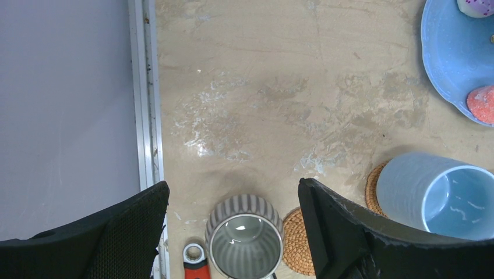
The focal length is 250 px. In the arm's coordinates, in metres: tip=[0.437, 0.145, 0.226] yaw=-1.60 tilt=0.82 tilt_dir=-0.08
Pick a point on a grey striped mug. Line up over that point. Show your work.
Grey striped mug: pixel (244, 228)
Spot straight below the gripper: (235, 157)
Offset right in the image ≈ 0.012 m
Offset up in the image ≈ -0.103 m
Image right, in the arm's axes = (cos(yaw), sin(yaw)) = (cos(-1.60), sin(-1.60)) = (-0.029, -1.000)
Image up, in the arm's axes = (-sin(yaw), cos(yaw)) = (1.000, -0.029)
Move = offset right × image right + offset up × image up = 0.012 × (-0.029, -1.000) + (-0.103) × (1.000, -0.029) = (-0.103, -0.009) m
Goal = tip + move = (0.437, 0.145) + (-0.103, -0.009) = (0.334, 0.136) m
Distance to move = √((-0.103)² + (-0.009)²) = 0.103 m
Lined up before the move (within 0.02 m)? 0.103 ≥ 0.02, so no
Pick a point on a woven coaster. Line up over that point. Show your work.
Woven coaster: pixel (297, 257)
Spot straight below the gripper: (235, 157)
Offset right in the image ≈ 0.090 m
Offset up in the image ≈ -0.148 m
Image right, in the arm's axes = (cos(yaw), sin(yaw)) = (cos(-1.60), sin(-1.60)) = (-0.029, -1.000)
Image up, in the arm's axes = (-sin(yaw), cos(yaw)) = (1.000, -0.029)
Move = offset right × image right + offset up × image up = 0.090 × (-0.029, -1.000) + (-0.148) × (1.000, -0.029) = (-0.151, -0.086) m
Goal = tip + move = (0.437, 0.145) + (-0.151, -0.086) = (0.286, 0.059) m
Distance to move = √((-0.151)² + (-0.086)²) = 0.174 m
Lined up before the move (within 0.02 m)? 0.174 ≥ 0.02, so no
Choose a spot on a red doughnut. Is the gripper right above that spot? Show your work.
Red doughnut: pixel (480, 96)
Spot straight below the gripper: (235, 157)
Offset right in the image ≈ 0.342 m
Offset up in the image ≈ 0.087 m
Image right, in the arm's axes = (cos(yaw), sin(yaw)) = (cos(-1.60), sin(-1.60)) = (-0.029, -1.000)
Image up, in the arm's axes = (-sin(yaw), cos(yaw)) = (1.000, -0.029)
Move = offset right × image right + offset up × image up = 0.342 × (-0.029, -1.000) + 0.087 × (1.000, -0.029) = (0.077, -0.345) m
Goal = tip + move = (0.437, 0.145) + (0.077, -0.345) = (0.514, -0.200) m
Distance to move = √(0.077² + (-0.345)²) = 0.353 m
Lined up (within 0.02 m)? 0.353 ≥ 0.02, so no
